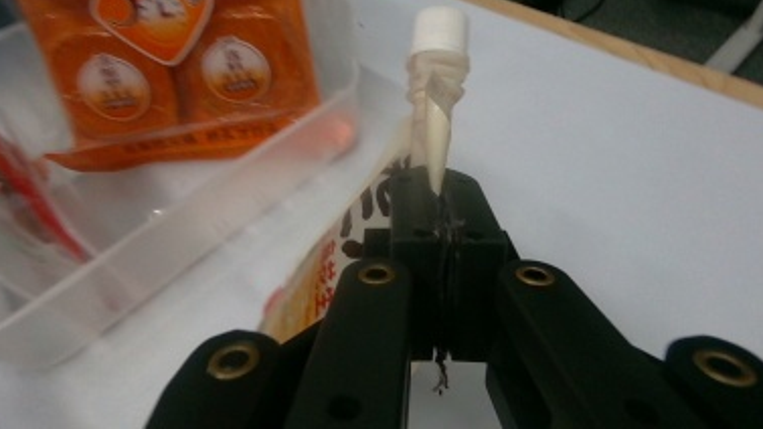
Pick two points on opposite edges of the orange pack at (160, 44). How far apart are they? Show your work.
True span ~ 14.1 cm
Endpoints: (46, 57), (305, 29)
Span in the image = sqrt((305 - 46)**2 + (57 - 29)**2) = 261 px
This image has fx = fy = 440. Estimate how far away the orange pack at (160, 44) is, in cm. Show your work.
Distance = focal length * true span / span in the image = 440 * 14.1 / 261 = 23.8 cm
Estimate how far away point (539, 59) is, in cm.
32.5
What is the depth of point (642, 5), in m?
1.491
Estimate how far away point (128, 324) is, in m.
0.218
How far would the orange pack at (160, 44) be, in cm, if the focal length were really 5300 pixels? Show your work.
Distance = focal length * true span / span in the image = 5300 * 14.1 / 261 = 286.3 cm
